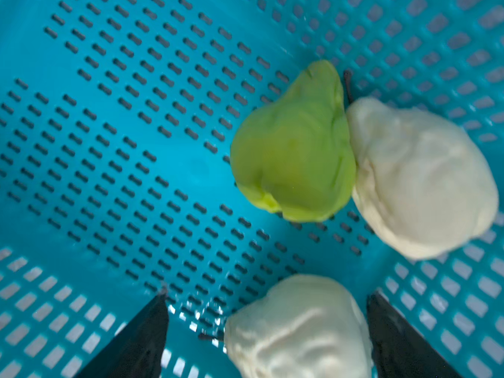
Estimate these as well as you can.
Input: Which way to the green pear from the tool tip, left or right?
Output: Right
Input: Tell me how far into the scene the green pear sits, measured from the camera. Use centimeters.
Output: 10.7 centimetres
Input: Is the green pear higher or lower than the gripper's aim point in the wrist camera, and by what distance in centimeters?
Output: Up: 4.6 centimetres
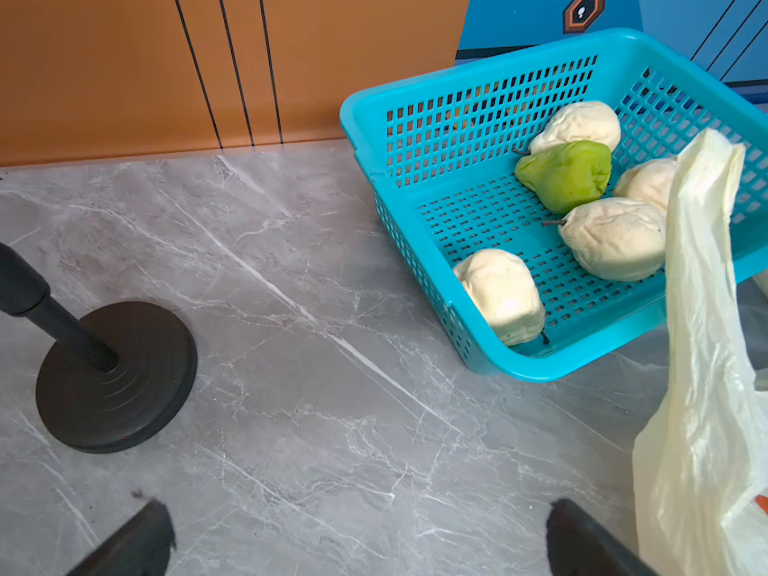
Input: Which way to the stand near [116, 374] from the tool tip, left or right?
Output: Left
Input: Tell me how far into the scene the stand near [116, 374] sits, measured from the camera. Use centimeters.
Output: 29.2 centimetres
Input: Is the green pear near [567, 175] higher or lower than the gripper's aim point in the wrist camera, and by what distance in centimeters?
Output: Up: 2.6 centimetres
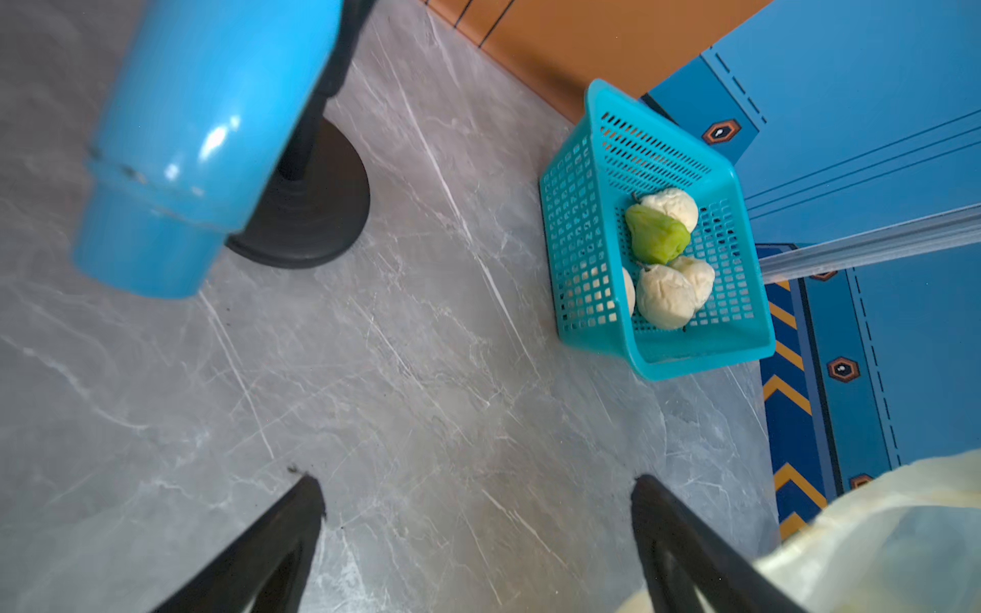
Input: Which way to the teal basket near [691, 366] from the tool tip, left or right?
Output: Right
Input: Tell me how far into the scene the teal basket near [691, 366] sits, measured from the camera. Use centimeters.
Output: 33.2 centimetres
